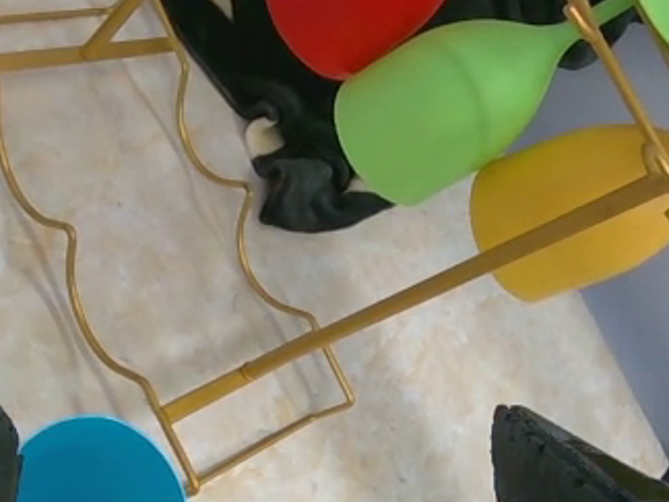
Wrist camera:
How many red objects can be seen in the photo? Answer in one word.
One
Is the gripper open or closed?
The gripper is open, with its dark fingers spread wide apart.
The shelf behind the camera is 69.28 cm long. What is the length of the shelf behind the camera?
69.28 cm
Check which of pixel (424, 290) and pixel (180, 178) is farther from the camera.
Comparing pixel (424, 290) with pixel (180, 178), the object at greater depth is pixel (180, 178).
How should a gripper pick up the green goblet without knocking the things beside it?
Grip it gently and lift it slowly clear of its neighbours.
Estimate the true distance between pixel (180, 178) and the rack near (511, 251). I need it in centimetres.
A straight line from pixel (180, 178) to the rack near (511, 251) would be 29.4 cm long.
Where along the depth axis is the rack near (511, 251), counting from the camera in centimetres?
The rack near (511, 251) sits 37.8 cm from the camera.
